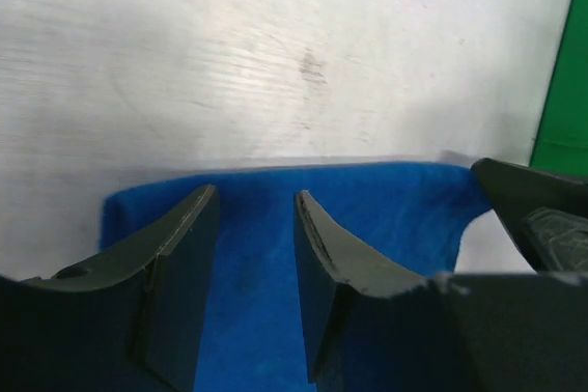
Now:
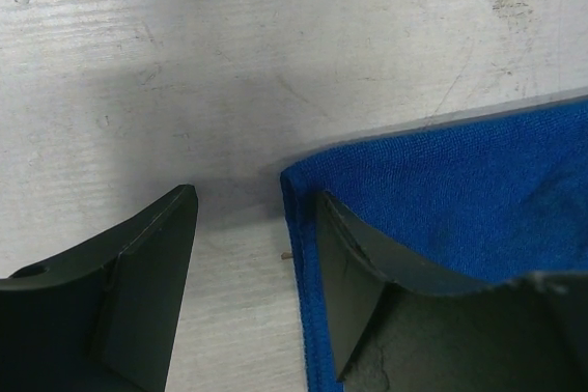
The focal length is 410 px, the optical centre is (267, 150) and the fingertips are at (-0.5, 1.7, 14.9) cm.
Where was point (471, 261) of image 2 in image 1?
[270, 304]
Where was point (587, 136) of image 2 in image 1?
[356, 192]
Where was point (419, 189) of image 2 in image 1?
[233, 225]
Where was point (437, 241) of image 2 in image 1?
[244, 282]
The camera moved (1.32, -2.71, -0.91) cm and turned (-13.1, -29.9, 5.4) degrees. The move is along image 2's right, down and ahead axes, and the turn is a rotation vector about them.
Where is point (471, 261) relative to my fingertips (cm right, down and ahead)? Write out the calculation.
In image 1: (270, 304)
Lens distortion: small
Without the rotation = (270, 304) rotated by (13.1, 29.9, -5.4) degrees = (512, 206)
Disparity in y = 206 - 261 = -55 px
Pixels from centre = 206 - 150 = 56 px
Depth = (focal length * move down - pixels from centre * move ahead) / disparity = (410 * (-2.71) - 56 * (-0.91)) / (-55) = (-1111.1 - (-50.96)) / (-55) = -1060.14 / (-55) = 19.3 cm
Right of the camera = (x - centre x) * depth / focal length = (471 - 267) * 19.3 / 410 = 9.6 cm
Down from the camera = (y - centre y) * depth / focal length = (261 - 150) * 19.3 / 410 = 5.2 cm
From the fingertips = (right, down, depth) - fingertips = (9.6, 5.2, 19.3) - (-0.5, 1.7, 14.9) = (10.1, 3.5, 4.4) cm
If I closed now, would that point be between the fingertips? no
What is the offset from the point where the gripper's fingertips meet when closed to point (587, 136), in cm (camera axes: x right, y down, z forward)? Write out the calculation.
In image 1: (356, 192)
Lens distortion: small
Without the rotation = (356, 192) rotated by (13.1, 29.9, -5.4) degrees = (640, 70)
Disparity in y = 70 - 136 = -66 px
Pixels from centre = 70 - 150 = -80 px
Depth = (focal length * move down - pixels from centre * move ahead) / disparity = (410 * (-2.71) - (-80) * (-0.91)) / (-66) = (-1111.1 - 72.8) / (-66) = -1183.9 / (-66) = 17.9 cm
Right of the camera ≈ 14.2 cm
Down from the camera ≈ -0.6 cm
From the fingertips = (right, down, depth) - fingertips = (14.2, -0.6, 17.9) - (-0.5, 1.7, 14.9) = (14.7, -2.3, 3.0) cm
If I closed now, would that point be between the fingertips? no
